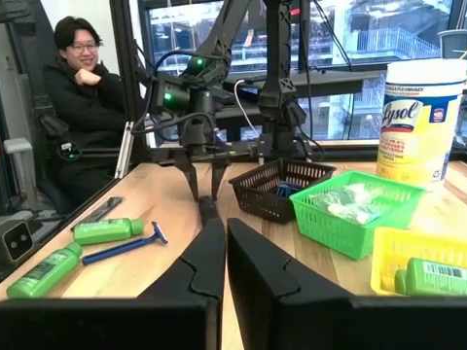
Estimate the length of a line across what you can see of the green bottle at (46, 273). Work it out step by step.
True size ~ 3.4 cm
Opposite edges: (38, 263), (55, 285)
Size in the image = sqrt((55 - 38)**2 + (285 - 263)**2) = 28 px
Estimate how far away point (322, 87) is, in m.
1.191
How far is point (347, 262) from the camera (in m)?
0.380
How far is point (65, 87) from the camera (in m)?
1.557
